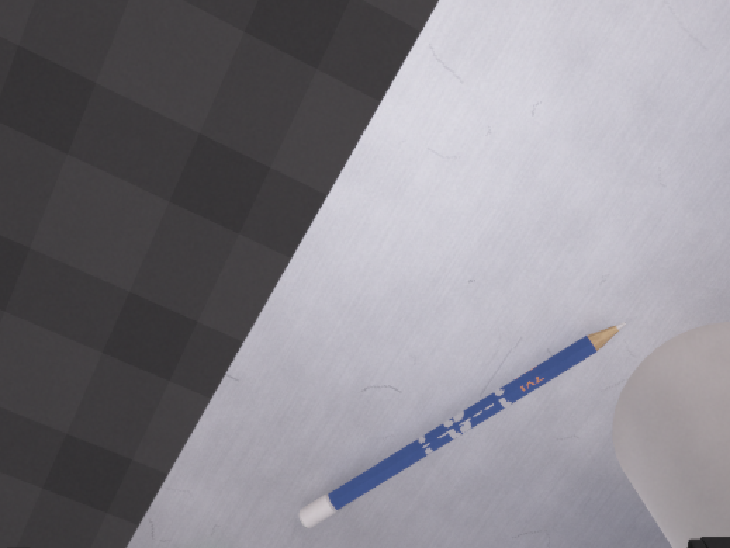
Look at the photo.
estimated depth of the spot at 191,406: 11.2 in.
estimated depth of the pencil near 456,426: 11.0 in.
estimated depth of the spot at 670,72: 10.0 in.
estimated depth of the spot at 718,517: 8.4 in.
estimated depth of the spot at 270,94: 10.0 in.
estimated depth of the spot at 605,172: 10.3 in.
